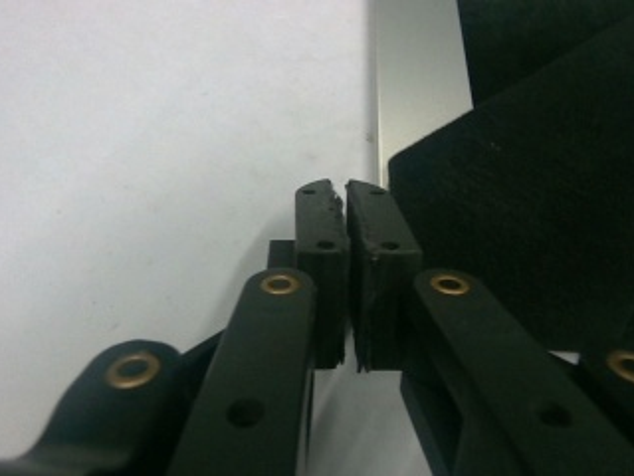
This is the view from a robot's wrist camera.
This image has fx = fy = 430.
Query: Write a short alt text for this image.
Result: Close-up of a black two-fingered gripper above a plain white surface.
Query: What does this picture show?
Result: A black robot gripper with its two fingers nearly closed is seen over a white surface, with a silvery strip and a dark flat area to the right.
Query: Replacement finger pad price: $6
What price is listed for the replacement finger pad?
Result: $6
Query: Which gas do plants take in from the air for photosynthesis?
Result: Carbon dioxide
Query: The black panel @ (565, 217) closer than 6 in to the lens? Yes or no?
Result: Yes
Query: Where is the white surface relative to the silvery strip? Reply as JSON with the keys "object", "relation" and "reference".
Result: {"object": "white surface", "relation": "left of", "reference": "silvery strip"}
